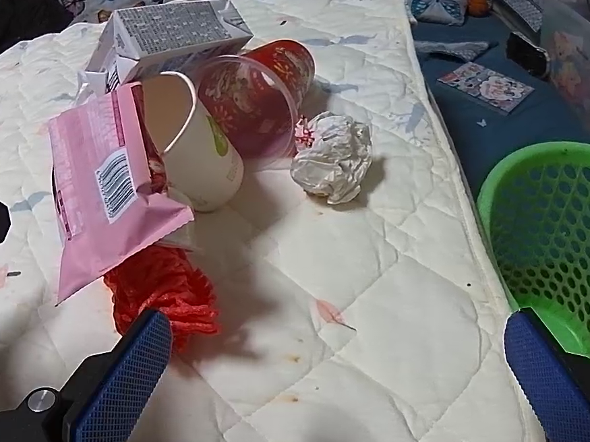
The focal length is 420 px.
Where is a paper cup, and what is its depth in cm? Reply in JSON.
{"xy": [194, 145], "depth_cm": 21.7}
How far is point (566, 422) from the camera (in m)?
0.070
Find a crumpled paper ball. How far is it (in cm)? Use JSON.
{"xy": [336, 158], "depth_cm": 26.2}
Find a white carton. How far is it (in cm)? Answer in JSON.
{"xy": [170, 34], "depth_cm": 23.3}
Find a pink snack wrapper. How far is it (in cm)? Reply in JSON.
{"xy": [103, 178], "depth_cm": 17.5}
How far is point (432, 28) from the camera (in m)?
1.320
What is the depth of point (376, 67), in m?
0.420
